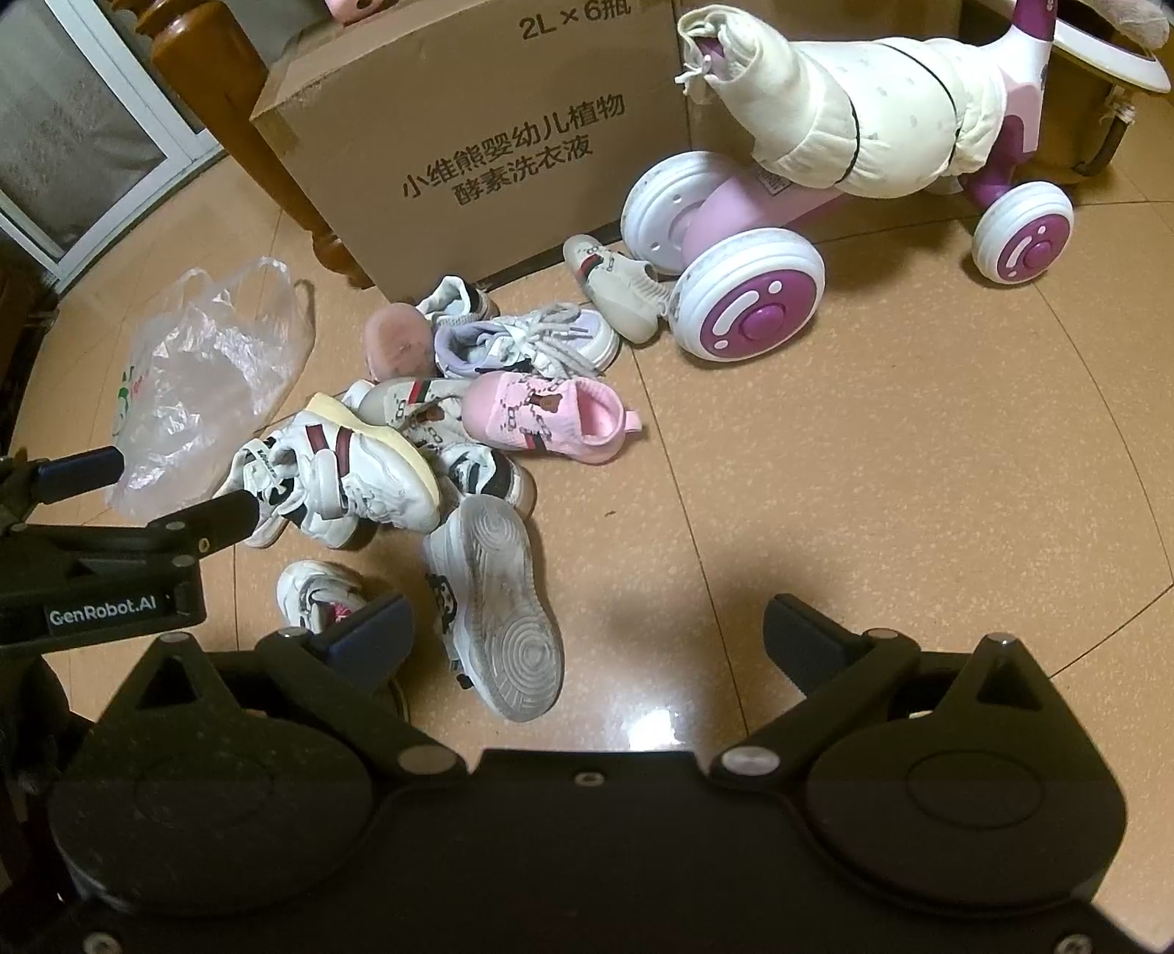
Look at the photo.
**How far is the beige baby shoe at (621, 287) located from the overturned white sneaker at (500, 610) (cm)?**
The distance separating the beige baby shoe at (621, 287) and the overturned white sneaker at (500, 610) is roughly 29.1 cm.

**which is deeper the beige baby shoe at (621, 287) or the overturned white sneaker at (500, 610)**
Looking at the beige baby shoe at (621, 287) and the overturned white sneaker at (500, 610), the one further back is the beige baby shoe.

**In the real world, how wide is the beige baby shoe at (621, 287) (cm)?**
A gripper closing on the beige baby shoe at (621, 287) needs an opening of about 5.9 cm.

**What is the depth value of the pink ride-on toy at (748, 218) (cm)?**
The camera is separated from the pink ride-on toy at (748, 218) by 37.9 cm.

